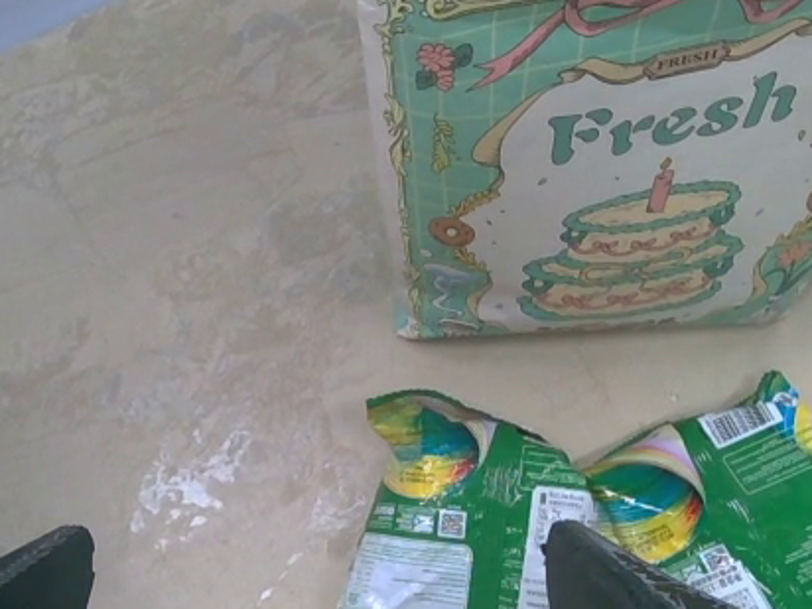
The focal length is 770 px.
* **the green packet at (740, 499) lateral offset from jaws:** 18.5 cm to the right
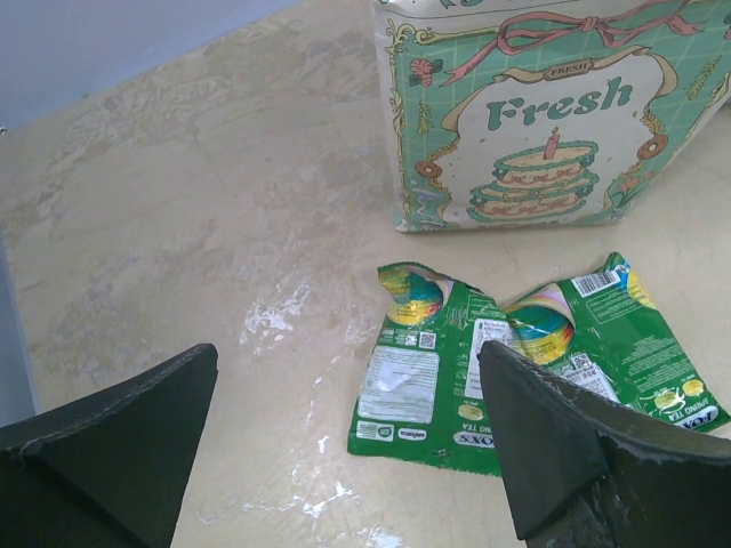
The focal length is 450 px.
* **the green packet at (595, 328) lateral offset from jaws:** 18.6 cm to the right
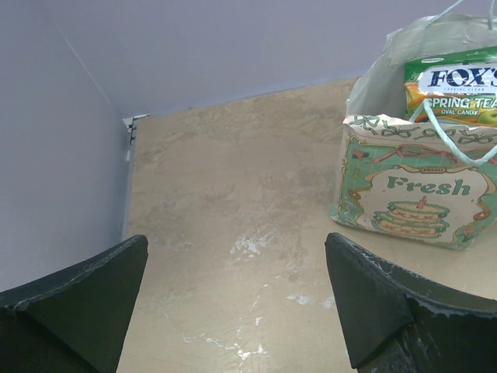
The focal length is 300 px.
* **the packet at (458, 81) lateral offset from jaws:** 24.6 cm to the right
